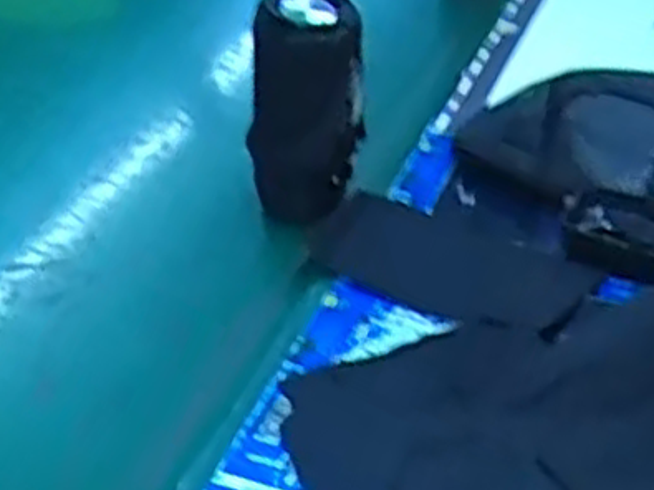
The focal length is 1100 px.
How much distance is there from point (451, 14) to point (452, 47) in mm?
43

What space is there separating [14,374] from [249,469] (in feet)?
0.607

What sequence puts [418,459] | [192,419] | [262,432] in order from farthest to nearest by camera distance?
1. [192,419]
2. [262,432]
3. [418,459]

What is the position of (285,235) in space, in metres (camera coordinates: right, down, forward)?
(-0.026, -0.006, 0.692)

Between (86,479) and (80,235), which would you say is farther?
(80,235)

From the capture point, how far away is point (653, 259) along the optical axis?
0.626m

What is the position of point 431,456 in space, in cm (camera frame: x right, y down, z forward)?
(4.5, 9.1, 48.0)

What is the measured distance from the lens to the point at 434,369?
22.56 inches

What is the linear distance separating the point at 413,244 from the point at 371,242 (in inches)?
1.00

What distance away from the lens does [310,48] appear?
62.3 cm

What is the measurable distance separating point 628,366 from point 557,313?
0.101 m

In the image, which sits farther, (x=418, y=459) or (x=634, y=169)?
(x=634, y=169)

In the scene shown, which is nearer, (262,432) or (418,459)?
(418,459)

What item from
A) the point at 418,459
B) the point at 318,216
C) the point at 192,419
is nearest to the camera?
the point at 418,459

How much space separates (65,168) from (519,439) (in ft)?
1.574

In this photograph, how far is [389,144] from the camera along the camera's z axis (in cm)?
120.4

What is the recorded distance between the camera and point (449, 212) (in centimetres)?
71.5

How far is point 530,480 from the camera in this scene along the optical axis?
0.454 m

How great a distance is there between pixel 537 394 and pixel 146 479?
0.778ft

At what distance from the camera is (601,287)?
626 mm

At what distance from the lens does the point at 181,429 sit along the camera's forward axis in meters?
0.617

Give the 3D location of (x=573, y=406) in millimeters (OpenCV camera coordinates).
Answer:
(106, 69, 479)

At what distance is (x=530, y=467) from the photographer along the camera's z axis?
459 millimetres
